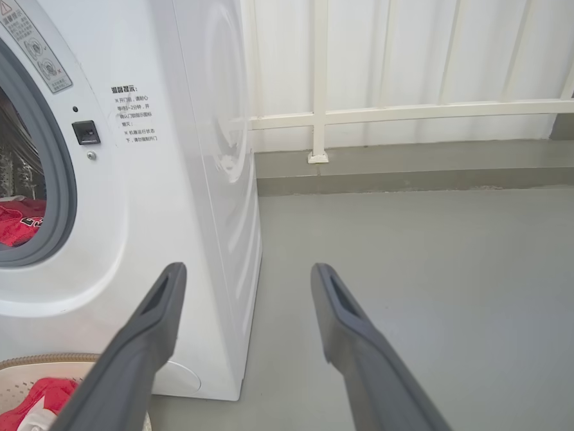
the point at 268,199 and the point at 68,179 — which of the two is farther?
the point at 268,199

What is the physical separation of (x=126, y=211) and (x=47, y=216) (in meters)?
0.109

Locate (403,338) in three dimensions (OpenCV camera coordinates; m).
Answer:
(0.202, 0.216, 0.582)

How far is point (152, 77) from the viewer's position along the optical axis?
0.720 ft

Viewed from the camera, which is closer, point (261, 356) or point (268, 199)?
point (261, 356)

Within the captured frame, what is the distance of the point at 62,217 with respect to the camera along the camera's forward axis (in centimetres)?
30.6

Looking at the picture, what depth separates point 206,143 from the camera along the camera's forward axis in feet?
1.025

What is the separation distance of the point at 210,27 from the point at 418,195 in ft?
2.646

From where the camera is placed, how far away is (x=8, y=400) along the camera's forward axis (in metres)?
0.402

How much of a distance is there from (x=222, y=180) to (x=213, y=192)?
1.73 inches

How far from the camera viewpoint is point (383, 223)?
34.31 inches

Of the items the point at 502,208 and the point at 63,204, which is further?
the point at 502,208

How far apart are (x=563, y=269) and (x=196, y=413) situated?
777 mm

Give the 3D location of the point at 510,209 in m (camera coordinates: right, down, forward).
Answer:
(0.583, -0.016, 0.909)

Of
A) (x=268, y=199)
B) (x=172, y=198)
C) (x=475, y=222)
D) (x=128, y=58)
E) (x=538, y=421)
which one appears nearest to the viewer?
(x=128, y=58)

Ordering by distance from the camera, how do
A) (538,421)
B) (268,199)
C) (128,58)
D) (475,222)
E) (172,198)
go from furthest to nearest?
(268,199), (475,222), (538,421), (172,198), (128,58)

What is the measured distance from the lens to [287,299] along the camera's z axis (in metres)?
0.653

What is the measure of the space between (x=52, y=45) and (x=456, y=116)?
1037mm

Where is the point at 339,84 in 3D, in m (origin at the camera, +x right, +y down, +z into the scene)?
(0.149, -0.382, 0.950)

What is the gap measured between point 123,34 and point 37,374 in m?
0.493

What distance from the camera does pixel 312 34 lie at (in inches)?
34.17

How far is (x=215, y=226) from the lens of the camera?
34.3cm

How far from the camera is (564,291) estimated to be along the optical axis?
2.188 feet
